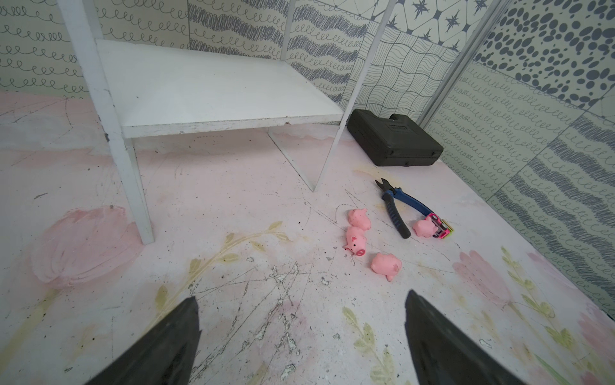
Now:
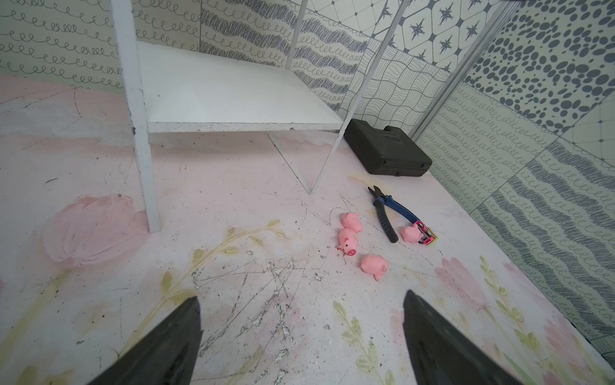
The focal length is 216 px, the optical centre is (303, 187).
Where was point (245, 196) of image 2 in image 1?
[244, 198]
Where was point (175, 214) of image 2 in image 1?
[170, 223]
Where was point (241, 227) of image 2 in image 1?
[240, 232]
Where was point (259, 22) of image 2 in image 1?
[250, 13]
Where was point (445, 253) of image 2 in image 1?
[463, 246]
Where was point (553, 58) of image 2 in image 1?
[576, 24]
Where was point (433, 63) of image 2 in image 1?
[440, 42]
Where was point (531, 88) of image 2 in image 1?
[551, 60]
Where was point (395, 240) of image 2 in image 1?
[407, 235]
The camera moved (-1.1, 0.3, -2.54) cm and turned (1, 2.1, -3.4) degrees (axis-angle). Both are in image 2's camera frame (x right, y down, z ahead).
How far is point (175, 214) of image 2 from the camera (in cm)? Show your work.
Same point in image 1: (170, 223)
Lens distortion: small
With the camera's turn undone = (170, 223) rotated by (-1, -2.1, 3.4) degrees = (156, 219)
Disparity in x = 156 − 175 = -19 px
Pixels from centre = 156 − 303 = -147 px
Depth = (focal length × move right − pixels from centre × move ahead) / disparity = (216 × (-1.1) − (-147) × (-2.54)) / (-19) = (-237.6 − 373.38) / (-19) = -610.98 / (-19) = 32.2 cm
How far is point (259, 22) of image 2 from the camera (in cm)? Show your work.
Same point in image 1: (250, 13)
Lens distortion: small, but non-square pixels can throw off triangulation
Depth ≈ 48.4 cm
